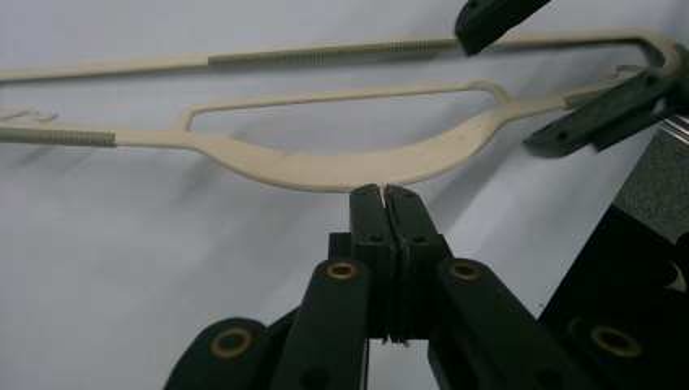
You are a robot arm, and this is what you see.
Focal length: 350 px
Find the real distance, not the image one, between the point at x=64, y=60 and the point at x=548, y=116. Give it in meters. Just the number.
Answer: 0.288
Find the real distance, not the image one, between the point at x=17, y=90 and the point at x=83, y=358. Give it in meters. Just the number.
Answer: 0.160
Find the real distance, not the image one, between the point at x=220, y=38 and the point at x=606, y=137. Give it in meters. Just the number.
Answer: 0.212
Camera distance of the point at x=548, y=116 in meters? Just the number.
Answer: 0.201
